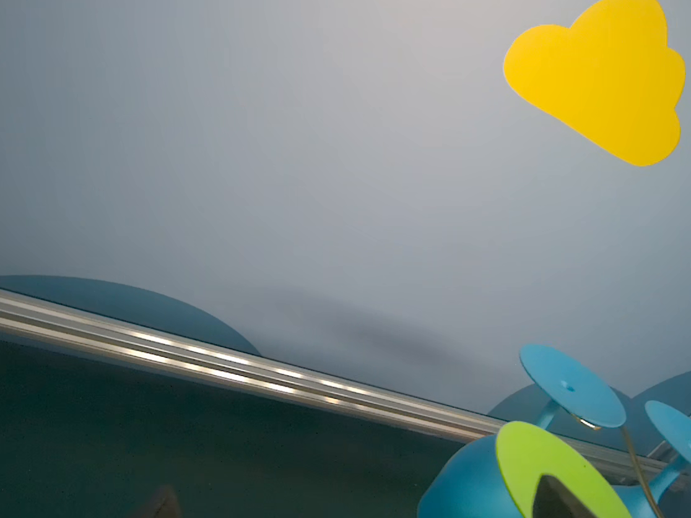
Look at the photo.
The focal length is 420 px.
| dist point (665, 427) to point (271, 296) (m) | 0.402 |
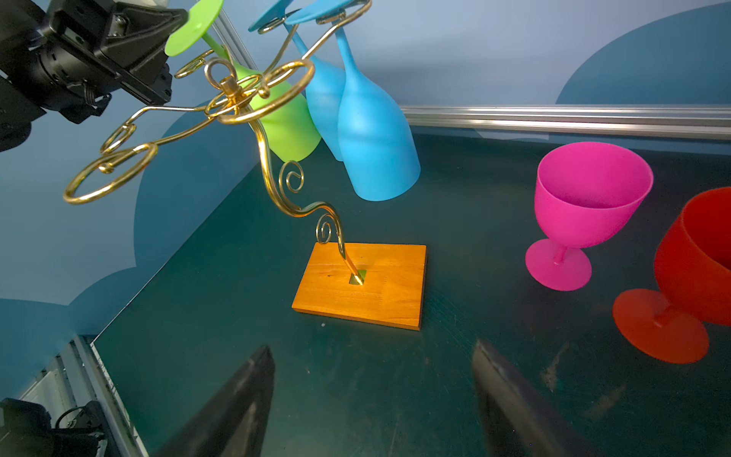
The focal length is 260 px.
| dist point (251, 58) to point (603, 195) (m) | 0.869 |
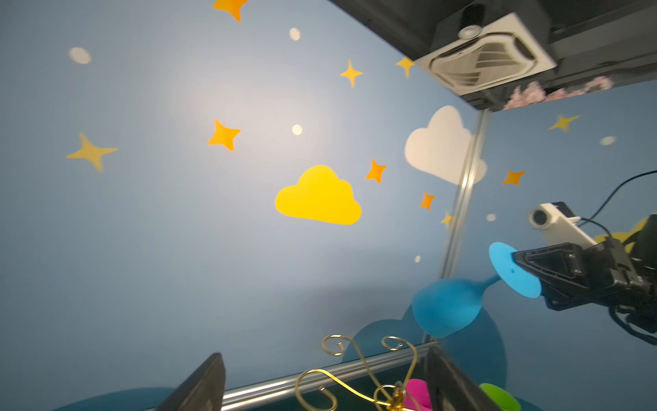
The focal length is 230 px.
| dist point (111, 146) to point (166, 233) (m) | 0.151 |
